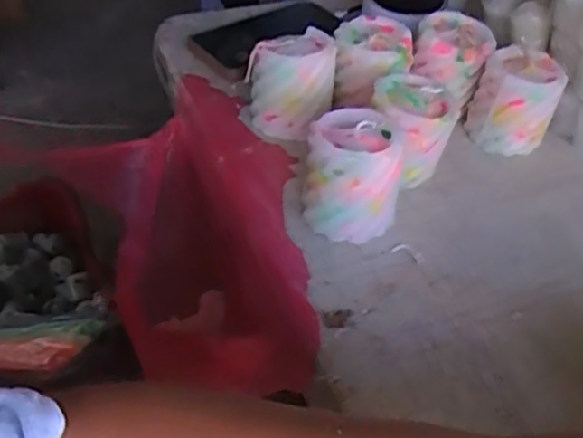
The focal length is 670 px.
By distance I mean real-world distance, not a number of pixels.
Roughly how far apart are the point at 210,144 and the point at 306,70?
10.4 cm

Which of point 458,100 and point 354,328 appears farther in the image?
point 458,100

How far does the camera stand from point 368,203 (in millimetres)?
468

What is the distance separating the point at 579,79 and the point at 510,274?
7.86 inches

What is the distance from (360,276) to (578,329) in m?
0.150

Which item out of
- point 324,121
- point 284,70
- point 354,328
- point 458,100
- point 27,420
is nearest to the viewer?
point 27,420

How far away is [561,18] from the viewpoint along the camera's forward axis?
547 millimetres

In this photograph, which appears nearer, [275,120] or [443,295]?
[443,295]

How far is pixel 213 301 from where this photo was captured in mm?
684

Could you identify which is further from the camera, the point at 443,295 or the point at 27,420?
the point at 443,295

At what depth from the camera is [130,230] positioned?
0.592 m

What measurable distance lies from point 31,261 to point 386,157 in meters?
0.861

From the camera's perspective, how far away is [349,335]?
43.0 cm

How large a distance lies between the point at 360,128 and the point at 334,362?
16.2 centimetres

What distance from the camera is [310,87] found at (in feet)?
1.798

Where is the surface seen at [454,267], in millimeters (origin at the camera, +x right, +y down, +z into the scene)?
(116, 34, 474)

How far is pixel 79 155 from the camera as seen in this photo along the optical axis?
632 millimetres

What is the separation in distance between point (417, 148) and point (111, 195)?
0.295 m

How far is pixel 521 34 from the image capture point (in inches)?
23.28

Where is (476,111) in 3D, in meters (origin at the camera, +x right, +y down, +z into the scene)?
(0.160, -0.093, 0.573)

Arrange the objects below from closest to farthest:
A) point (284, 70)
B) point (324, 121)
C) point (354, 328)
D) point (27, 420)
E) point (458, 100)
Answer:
point (27, 420) < point (354, 328) < point (324, 121) < point (284, 70) < point (458, 100)

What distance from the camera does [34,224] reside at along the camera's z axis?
1.202 metres

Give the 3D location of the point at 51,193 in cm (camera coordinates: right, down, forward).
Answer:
(-41.3, -4.5, 118.1)
